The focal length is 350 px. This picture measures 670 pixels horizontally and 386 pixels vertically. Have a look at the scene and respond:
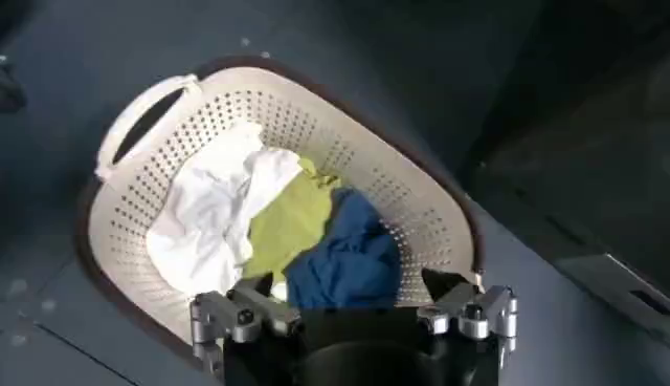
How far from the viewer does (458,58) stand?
30.79 inches

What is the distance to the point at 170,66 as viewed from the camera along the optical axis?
61.0cm

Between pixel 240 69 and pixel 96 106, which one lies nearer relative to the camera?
pixel 240 69

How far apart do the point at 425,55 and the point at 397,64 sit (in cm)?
7.8

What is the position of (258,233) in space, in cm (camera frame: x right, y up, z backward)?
(-10.6, -5.7, -49.2)

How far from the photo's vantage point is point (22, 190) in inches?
19.40

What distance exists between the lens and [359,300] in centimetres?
50.5

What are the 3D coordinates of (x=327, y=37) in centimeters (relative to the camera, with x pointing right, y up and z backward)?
(-1.2, 32.3, -71.3)

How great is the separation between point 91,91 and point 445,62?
69.1cm

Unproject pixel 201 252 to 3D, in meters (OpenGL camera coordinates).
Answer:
(-0.176, -0.079, -0.463)

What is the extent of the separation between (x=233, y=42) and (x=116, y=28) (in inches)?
7.85

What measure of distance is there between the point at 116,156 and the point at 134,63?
32.2 cm

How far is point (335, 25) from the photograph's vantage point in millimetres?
728

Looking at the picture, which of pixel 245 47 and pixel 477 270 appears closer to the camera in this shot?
pixel 477 270

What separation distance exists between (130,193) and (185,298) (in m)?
0.151

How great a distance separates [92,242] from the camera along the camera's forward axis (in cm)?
34.0

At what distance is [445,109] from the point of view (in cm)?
73.5

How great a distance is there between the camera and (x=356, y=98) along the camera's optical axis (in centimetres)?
69.1

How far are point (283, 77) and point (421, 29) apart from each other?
52.1 centimetres

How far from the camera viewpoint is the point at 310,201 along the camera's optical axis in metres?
0.512
